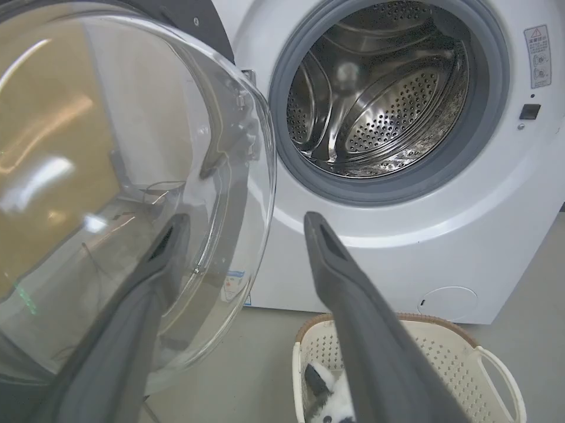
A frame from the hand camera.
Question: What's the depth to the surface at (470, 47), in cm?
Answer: Around 40.3 centimeters

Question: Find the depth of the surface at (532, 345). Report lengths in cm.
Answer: Around 65.2 centimeters

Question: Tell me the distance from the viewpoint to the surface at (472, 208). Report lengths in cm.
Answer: Around 51.9 centimeters

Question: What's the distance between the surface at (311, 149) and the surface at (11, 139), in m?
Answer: Around 0.778 meters

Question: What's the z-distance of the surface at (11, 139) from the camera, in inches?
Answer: Around 5.9 inches

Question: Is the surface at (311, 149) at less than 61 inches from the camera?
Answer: Yes

